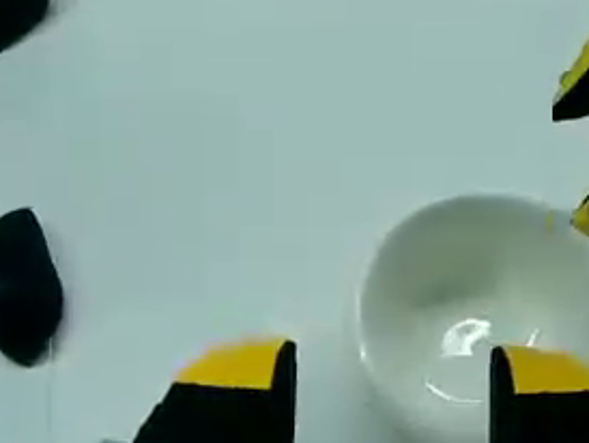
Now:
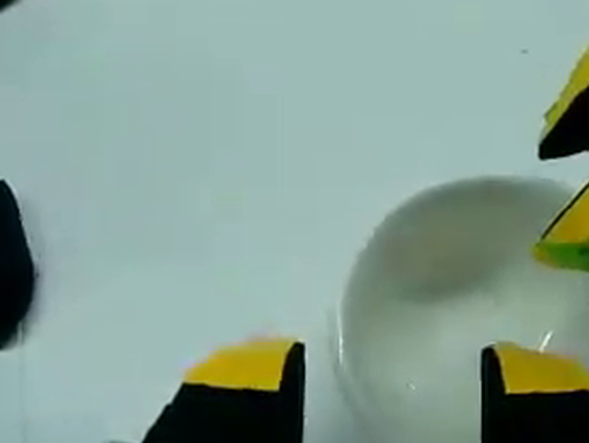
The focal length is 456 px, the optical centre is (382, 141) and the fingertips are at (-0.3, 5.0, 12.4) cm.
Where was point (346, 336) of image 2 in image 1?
[365, 341]
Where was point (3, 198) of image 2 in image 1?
[29, 226]
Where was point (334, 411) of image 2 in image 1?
[349, 410]
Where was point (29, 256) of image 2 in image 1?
[57, 280]
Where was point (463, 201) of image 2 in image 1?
[460, 215]
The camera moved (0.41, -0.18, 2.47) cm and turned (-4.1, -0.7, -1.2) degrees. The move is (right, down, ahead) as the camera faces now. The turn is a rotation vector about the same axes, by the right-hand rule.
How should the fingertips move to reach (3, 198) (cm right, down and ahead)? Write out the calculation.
In image 1: (29, 226)
Lens distortion: too large to triangulate
Depth ≈ 19.5 cm
Right of the camera ≈ -22.2 cm
Down from the camera ≈ 3.4 cm
Offset = (right, down, depth) − fingertips = (-22.2, 3.4, 19.5) − (-0.3, 5.0, 12.4) = (-21.9, -1.6, 7.1) cm
Is that point where the fingertips would close? no
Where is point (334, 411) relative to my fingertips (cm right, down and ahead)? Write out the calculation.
In image 1: (349, 410)
Lens distortion: noticeable, but triangulation still works here
Without the rotation = (349, 410) rotated by (4.1, 0.7, 1.2) degrees = (351, 367)
Parallax in y = 367 − 411 = -44 px
Pixels from centre = 367 − 141 = 226 px
Depth = (focal length × move down − pixels from centre × move ahead) ÷ parallax = (456 × (-0.18) − 226 × 2.47) ÷ (-44) = (-82.08 − 558.22) ÷ (-44) = -640.3 ÷ (-44) = 14.6 cm
Right of the camera ≈ -1.8 cm
Down from the camera ≈ 10.0 cm
Offset = (right, down, depth) − fingertips = (-1.8, 10.0, 14.6) − (-0.3, 5.0, 12.4) = (-1.5, 5.0, 2.2) cm
Is that point where the fingertips would close? no
